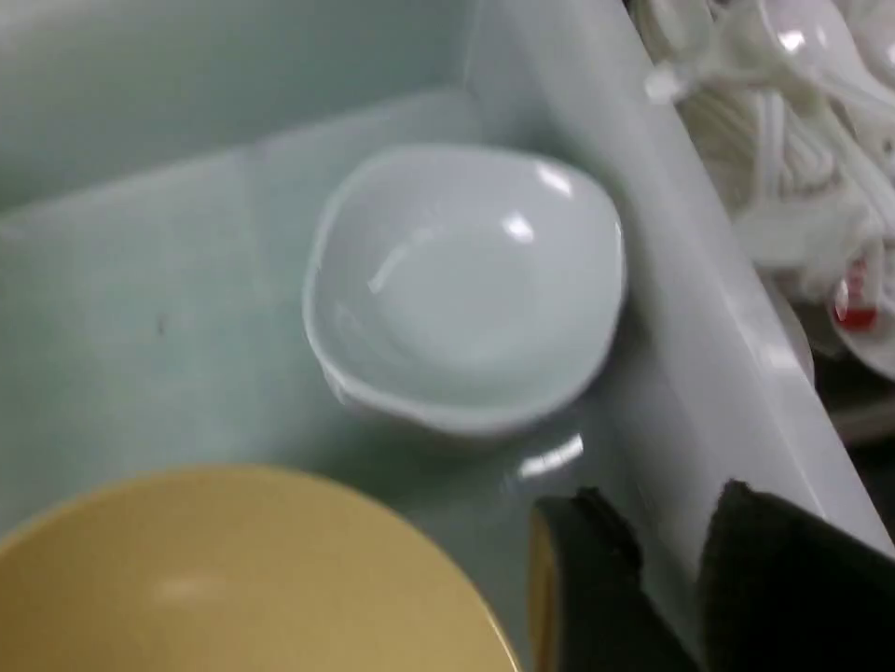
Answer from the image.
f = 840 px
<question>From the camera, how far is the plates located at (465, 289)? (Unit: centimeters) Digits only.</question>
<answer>34.9</answer>
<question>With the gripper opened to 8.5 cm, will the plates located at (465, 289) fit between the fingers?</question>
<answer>no</answer>
